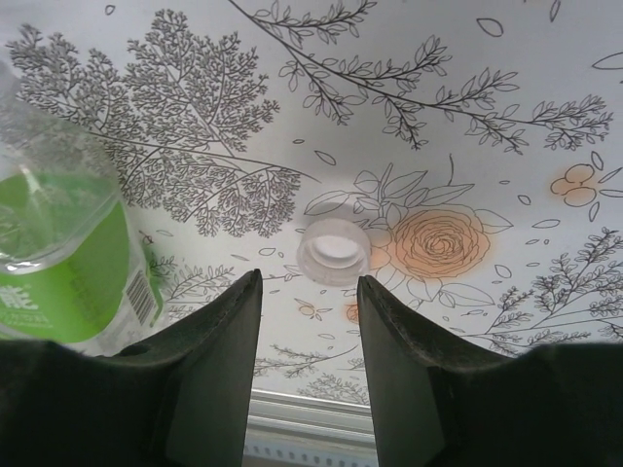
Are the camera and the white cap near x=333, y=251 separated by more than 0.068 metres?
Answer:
yes
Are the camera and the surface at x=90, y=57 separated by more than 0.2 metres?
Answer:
no
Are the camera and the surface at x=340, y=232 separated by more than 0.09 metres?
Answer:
yes
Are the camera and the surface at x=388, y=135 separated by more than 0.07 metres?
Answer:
yes
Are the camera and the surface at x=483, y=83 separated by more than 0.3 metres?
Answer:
no
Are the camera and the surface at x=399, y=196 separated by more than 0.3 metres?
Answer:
no
